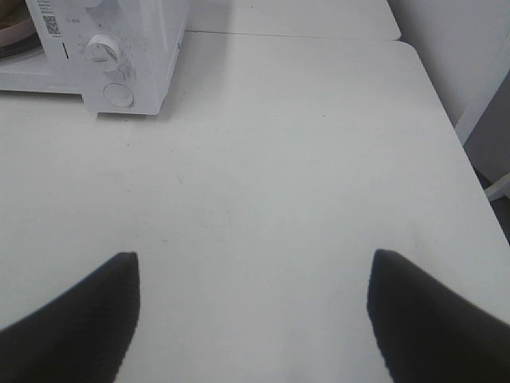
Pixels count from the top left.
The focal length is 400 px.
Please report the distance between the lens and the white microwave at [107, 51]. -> Roughly 43.3 cm.
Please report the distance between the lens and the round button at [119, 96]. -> Roughly 49.9 cm.
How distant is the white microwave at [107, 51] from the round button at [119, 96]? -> Roughly 7.5 cm.
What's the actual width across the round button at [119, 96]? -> Roughly 3.6 cm.
